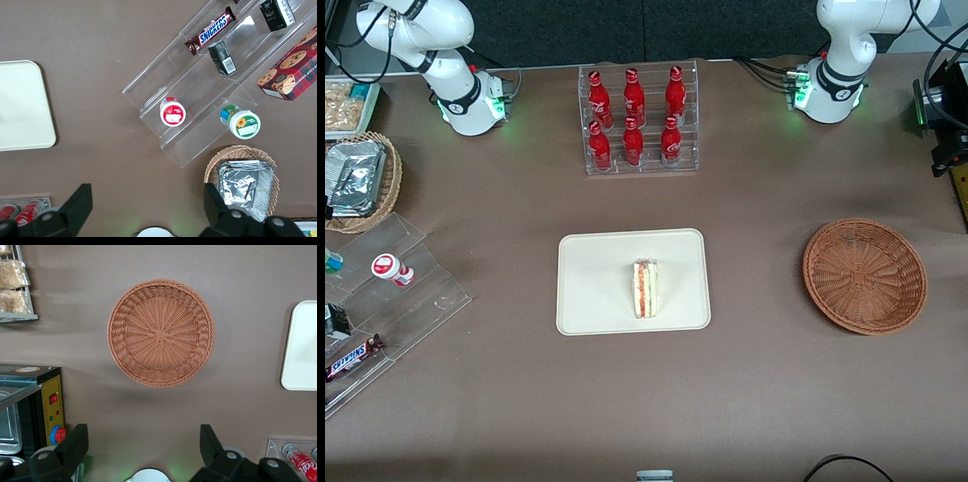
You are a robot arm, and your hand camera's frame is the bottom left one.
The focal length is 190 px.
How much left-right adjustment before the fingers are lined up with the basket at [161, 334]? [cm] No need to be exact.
right by 2

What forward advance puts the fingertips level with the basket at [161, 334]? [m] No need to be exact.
0.42

